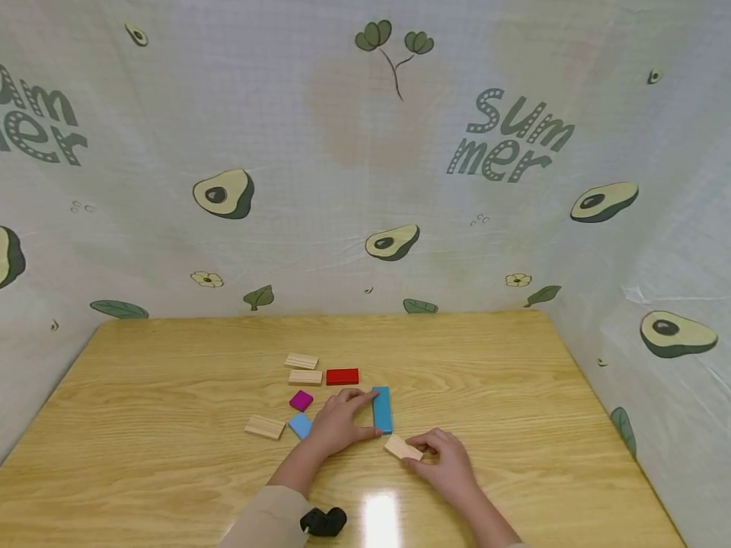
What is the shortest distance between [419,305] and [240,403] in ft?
1.368

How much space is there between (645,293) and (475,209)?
11.99 inches

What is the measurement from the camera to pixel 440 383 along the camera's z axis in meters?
0.670

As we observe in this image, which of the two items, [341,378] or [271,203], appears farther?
[341,378]

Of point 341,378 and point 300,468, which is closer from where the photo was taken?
point 300,468

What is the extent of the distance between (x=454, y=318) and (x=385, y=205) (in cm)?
40.3

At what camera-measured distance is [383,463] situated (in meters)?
0.557

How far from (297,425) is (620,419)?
56.8 centimetres

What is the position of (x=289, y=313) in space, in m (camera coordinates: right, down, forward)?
(-0.173, 0.100, 0.805)

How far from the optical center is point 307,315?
810 mm

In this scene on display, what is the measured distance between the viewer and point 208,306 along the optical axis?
76.2 centimetres

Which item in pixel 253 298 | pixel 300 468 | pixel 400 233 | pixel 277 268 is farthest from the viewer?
pixel 253 298

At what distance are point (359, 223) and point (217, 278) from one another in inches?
11.98

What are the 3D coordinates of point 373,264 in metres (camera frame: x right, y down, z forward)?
(0.015, -0.021, 0.665)

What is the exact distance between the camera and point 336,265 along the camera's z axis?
26.19 inches

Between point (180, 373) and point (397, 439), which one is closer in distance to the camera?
point (397, 439)

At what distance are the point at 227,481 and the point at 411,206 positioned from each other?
0.544m

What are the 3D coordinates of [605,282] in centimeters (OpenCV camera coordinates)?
(43.9, 1.8, 61.0)

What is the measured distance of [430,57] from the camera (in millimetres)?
385

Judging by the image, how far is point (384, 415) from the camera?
0.603m

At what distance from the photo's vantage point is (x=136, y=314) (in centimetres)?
77.9

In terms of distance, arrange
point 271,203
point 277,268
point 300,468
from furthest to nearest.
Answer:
point 277,268 → point 271,203 → point 300,468

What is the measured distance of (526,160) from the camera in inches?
19.95
